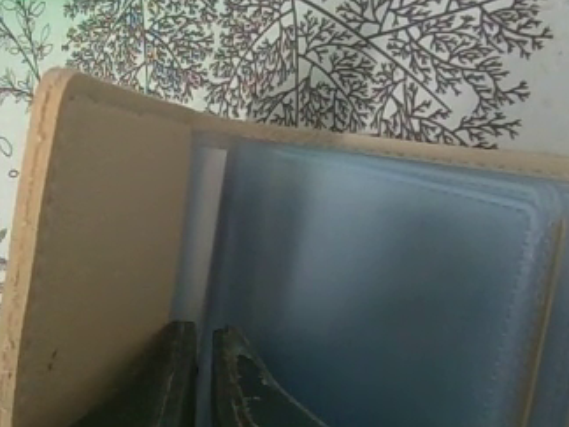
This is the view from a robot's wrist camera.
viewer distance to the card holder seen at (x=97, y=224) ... 9.6cm
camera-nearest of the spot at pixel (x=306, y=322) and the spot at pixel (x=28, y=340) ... the spot at pixel (x=28, y=340)
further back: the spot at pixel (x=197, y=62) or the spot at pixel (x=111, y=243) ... the spot at pixel (x=197, y=62)
